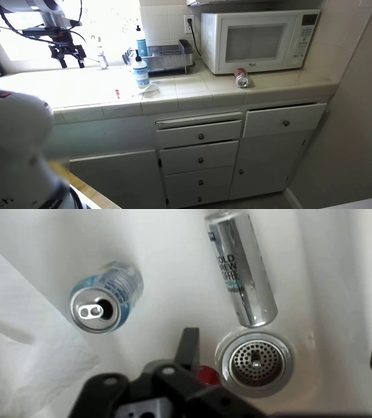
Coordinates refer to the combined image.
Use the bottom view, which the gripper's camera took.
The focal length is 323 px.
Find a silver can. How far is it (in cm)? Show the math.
Position in the image: (243, 268)
Edge pixels: (223, 209), (260, 326)
Span in pixels = sqrt((260 - 223)**2 + (326 - 209)**2) = 123 px
True span ~ 16.0 cm
Depth = focal length * true span / span in pixels = 323 * 16.0 / 123 = 42.0 cm
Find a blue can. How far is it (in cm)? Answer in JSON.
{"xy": [105, 297], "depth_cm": 34.4}
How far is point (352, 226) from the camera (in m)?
0.268
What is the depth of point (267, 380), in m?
0.519
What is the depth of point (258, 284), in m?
0.419
